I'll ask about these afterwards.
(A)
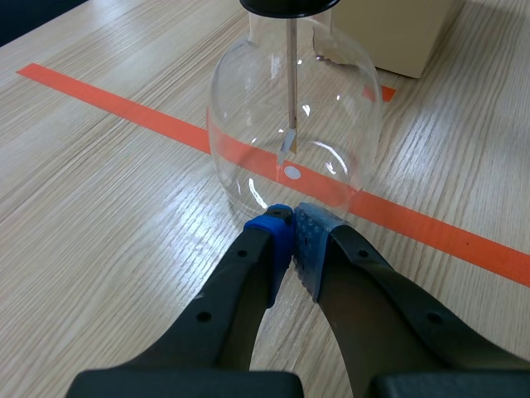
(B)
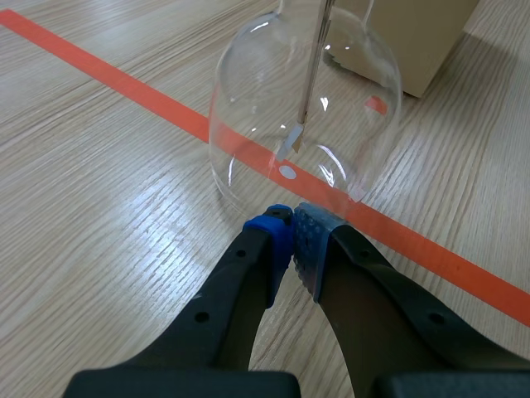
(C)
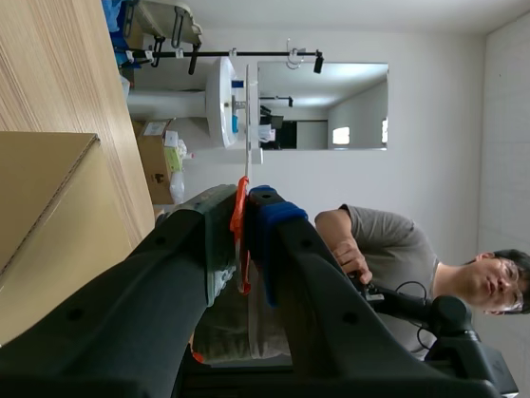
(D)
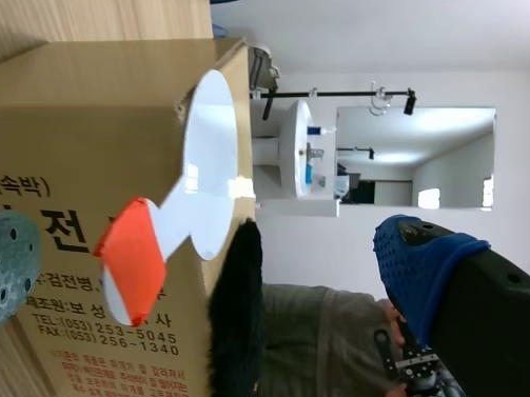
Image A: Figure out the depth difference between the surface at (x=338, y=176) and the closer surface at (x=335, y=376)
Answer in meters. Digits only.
0.066
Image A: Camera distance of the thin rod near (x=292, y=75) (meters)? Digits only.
0.132
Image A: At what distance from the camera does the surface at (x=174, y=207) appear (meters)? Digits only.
0.212
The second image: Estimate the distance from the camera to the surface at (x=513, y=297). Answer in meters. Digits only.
0.175
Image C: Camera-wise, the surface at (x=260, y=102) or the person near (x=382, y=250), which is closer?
person near (x=382, y=250)
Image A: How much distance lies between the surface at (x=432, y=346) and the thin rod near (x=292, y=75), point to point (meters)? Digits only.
0.108
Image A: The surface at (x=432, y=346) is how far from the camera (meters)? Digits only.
0.066
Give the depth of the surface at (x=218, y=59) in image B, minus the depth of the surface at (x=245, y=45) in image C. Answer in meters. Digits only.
-2.022
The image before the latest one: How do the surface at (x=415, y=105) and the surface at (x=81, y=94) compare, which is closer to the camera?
surface at (x=81, y=94)
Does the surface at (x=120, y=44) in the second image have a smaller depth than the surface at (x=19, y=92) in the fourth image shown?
Nope
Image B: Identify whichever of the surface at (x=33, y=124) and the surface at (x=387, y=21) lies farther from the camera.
surface at (x=387, y=21)
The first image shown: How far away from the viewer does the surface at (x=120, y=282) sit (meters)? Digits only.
0.184
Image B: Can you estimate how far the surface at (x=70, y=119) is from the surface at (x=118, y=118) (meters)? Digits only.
0.031
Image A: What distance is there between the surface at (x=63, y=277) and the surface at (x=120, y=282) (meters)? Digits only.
0.036
